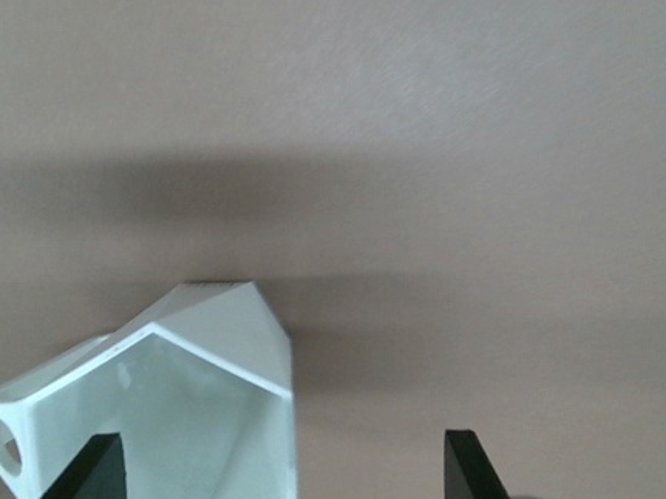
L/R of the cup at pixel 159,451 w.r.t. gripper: left
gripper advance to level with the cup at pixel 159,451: 6 cm
